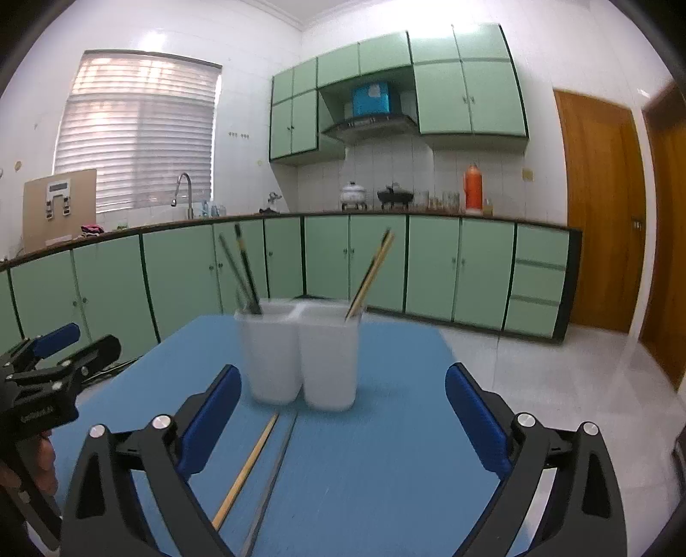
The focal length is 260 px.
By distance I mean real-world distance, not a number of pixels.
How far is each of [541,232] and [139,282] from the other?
7.666 ft

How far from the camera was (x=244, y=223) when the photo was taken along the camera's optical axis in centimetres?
170.4

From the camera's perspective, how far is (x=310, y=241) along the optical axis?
2.21m

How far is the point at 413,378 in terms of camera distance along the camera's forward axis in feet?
1.21

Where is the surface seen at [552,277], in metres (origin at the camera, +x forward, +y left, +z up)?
(1.251, -1.285, 0.091)

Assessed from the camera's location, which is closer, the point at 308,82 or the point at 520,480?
the point at 520,480

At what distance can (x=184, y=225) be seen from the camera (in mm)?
1320

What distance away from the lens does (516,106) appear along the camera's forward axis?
1.13m

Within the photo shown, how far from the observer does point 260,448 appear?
0.23m

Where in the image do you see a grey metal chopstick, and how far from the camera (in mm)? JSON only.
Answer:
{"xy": [274, 476], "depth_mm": 202}

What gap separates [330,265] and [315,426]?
1.92 m

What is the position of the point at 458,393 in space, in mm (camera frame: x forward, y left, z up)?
(92, -46, -40)

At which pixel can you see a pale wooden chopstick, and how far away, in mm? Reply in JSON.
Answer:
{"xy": [246, 469], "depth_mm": 202}

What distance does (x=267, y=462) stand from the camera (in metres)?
0.22

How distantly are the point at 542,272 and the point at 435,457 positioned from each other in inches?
62.12

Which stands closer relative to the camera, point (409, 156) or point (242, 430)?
point (242, 430)

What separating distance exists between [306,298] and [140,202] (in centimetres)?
165.6

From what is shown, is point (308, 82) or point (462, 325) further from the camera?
point (308, 82)

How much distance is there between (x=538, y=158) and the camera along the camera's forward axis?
146.5cm
